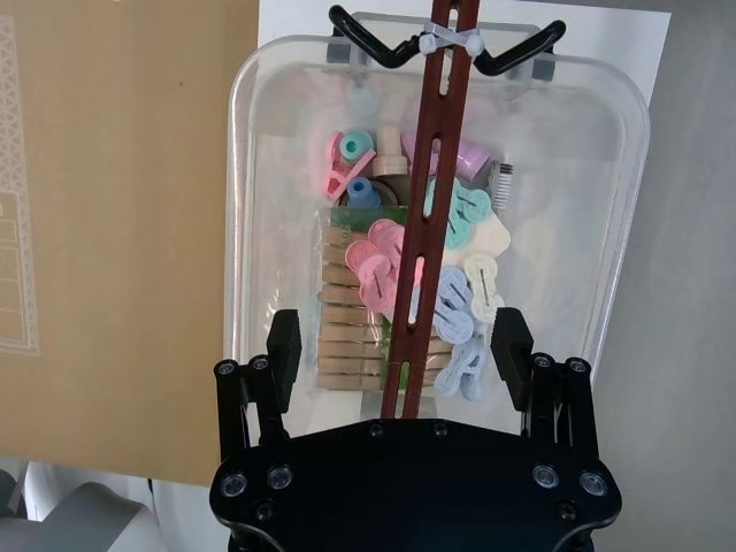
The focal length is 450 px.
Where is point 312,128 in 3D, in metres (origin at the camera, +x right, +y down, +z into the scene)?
(-0.043, -0.118, 0.358)

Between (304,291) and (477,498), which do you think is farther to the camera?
(304,291)

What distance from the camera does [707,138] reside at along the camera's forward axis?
865mm

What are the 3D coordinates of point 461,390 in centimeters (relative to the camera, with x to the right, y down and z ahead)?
(8.1, 9.7, 38.2)

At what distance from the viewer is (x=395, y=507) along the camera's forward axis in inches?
4.01

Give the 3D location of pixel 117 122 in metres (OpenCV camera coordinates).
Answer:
(-0.223, -0.138, 0.402)

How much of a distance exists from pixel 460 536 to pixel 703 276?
107.5cm

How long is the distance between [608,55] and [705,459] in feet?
3.696

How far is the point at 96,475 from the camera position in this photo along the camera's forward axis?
1.814ft

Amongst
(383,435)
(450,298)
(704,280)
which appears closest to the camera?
(383,435)

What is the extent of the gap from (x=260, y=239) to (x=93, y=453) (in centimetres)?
33.7

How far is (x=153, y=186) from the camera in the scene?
0.415m

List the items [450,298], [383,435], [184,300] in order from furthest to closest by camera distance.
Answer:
[184,300], [450,298], [383,435]

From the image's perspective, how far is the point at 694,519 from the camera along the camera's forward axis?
3.580 feet

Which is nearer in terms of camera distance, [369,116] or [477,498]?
[477,498]

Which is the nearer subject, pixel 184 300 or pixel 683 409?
pixel 184 300

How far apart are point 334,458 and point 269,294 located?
0.276 metres

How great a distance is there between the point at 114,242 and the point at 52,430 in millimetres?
236

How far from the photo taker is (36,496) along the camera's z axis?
0.602m

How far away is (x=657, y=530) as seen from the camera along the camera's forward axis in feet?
3.631

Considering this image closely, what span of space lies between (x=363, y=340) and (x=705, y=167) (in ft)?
2.908

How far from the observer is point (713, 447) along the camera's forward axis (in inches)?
41.66

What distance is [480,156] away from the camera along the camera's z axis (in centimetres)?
35.6
